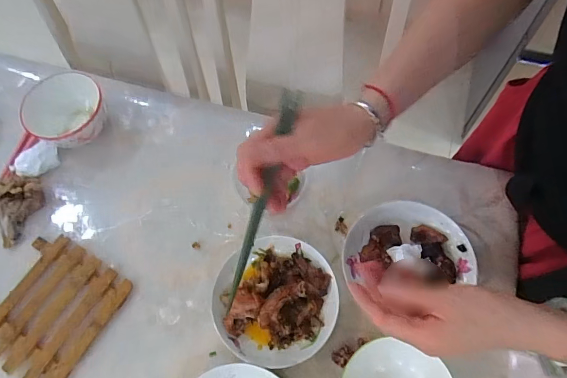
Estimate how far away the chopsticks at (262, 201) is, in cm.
37.2
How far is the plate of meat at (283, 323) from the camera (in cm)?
51.2
